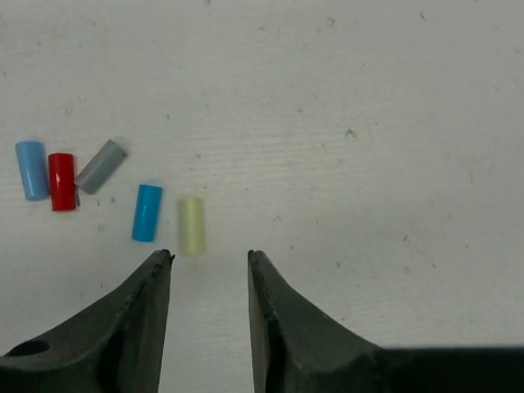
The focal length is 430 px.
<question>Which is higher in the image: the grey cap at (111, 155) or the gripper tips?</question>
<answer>The grey cap at (111, 155)</answer>
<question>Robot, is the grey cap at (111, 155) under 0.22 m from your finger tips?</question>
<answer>Yes</answer>
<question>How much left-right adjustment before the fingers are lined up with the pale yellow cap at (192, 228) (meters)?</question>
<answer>Left: 0.016 m</answer>
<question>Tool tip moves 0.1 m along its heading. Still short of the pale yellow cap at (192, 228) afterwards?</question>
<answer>No</answer>
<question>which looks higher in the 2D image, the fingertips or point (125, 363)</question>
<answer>The fingertips</answer>
